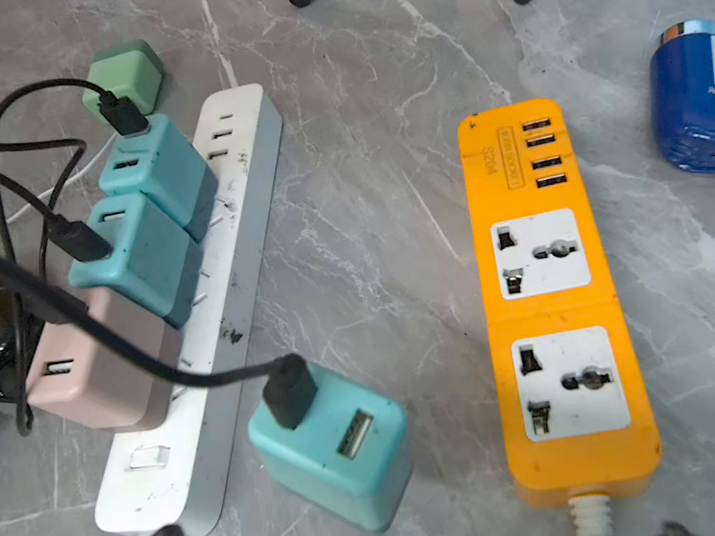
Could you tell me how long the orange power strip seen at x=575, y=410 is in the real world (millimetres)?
159 mm.
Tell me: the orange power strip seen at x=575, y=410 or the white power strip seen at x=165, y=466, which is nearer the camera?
The orange power strip.
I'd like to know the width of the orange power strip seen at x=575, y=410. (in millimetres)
48 mm.
